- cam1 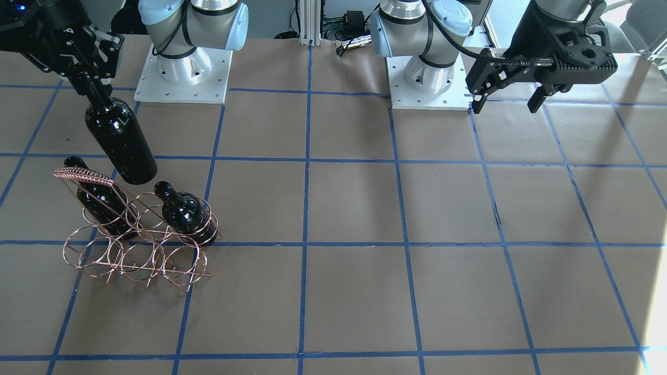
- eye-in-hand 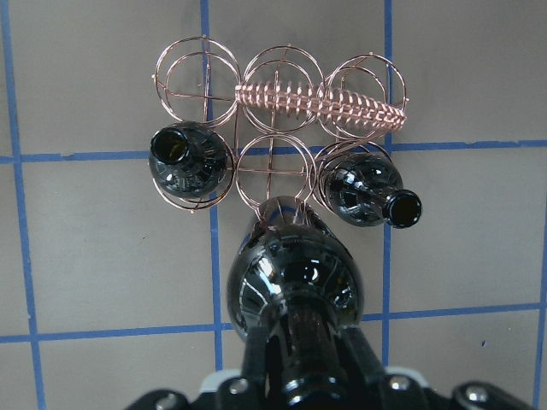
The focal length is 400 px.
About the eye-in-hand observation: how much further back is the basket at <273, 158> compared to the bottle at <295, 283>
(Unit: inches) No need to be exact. Around 13 inches
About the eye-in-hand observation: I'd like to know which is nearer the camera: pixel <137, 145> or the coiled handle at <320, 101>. The coiled handle at <320, 101>
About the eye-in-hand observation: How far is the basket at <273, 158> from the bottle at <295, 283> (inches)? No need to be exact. Around 14 inches
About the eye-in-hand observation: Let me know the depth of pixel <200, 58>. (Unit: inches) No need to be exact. Around 20 inches
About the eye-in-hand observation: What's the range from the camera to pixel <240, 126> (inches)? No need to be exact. Around 20 inches
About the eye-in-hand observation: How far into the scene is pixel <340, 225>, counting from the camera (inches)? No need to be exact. Around 21 inches
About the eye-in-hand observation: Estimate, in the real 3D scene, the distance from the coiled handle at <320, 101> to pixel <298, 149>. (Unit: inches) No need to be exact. Around 12 inches
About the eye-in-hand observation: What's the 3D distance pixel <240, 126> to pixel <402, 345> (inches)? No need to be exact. Around 15 inches
